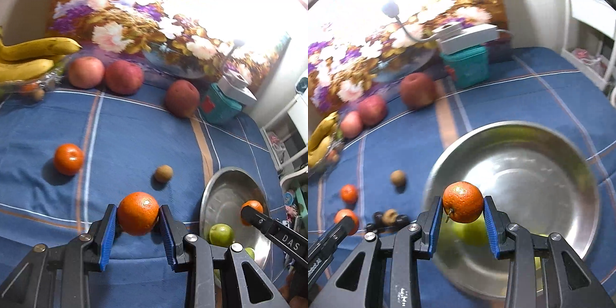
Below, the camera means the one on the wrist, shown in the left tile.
the kiwi at (164,173)_width: 0.024 m
dist the teal box at (221,106) to the kiwi at (164,173): 0.233 m
